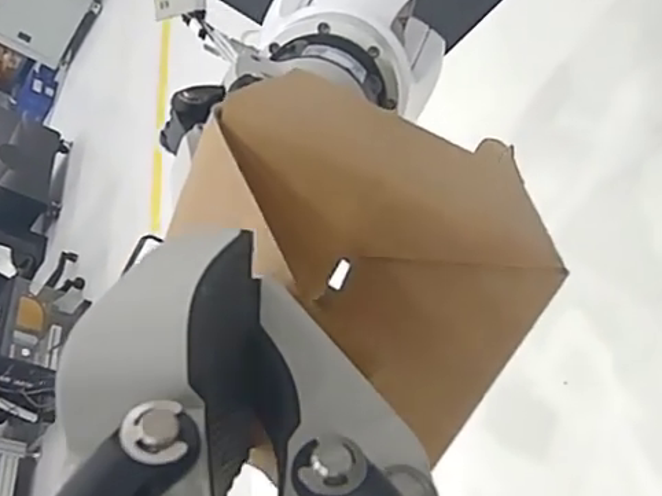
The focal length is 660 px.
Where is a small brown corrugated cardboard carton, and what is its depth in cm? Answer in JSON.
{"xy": [437, 230], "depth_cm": 15.3}
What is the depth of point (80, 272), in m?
3.694
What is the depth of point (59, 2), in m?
5.539
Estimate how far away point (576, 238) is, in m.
0.438
